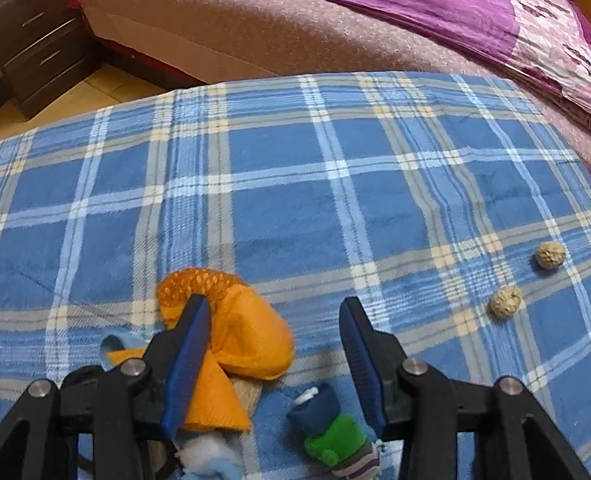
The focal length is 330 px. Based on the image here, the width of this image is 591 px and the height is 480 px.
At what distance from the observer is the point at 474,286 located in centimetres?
15.8

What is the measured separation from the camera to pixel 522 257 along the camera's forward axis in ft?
0.556

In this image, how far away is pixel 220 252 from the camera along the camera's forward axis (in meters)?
0.157

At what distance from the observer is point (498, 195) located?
19.1 cm

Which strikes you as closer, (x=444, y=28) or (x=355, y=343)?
(x=355, y=343)

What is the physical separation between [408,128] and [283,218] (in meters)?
0.117

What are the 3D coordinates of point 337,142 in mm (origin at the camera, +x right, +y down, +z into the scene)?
(27, -61, 200)

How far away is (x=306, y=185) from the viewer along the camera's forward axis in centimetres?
18.1

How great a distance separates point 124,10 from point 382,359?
3.791ft

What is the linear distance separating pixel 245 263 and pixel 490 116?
0.239m

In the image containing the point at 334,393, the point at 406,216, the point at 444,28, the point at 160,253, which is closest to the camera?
the point at 334,393

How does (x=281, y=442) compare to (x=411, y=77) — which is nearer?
(x=281, y=442)

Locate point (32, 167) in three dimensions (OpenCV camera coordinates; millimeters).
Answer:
(-181, -47, 173)

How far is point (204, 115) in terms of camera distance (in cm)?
20.4

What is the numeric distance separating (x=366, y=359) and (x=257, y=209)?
0.105 metres

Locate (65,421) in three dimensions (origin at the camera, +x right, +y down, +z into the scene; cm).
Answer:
(-5.7, 4.8, 6.0)

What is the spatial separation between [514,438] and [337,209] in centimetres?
14.0

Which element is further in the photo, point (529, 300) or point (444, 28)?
point (444, 28)

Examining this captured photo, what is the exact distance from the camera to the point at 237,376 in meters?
0.117

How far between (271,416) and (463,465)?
0.094m

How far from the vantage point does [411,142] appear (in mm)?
207

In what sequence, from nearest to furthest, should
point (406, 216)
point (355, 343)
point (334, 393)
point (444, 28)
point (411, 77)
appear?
point (355, 343) → point (334, 393) → point (406, 216) → point (411, 77) → point (444, 28)

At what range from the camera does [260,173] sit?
18.3 centimetres
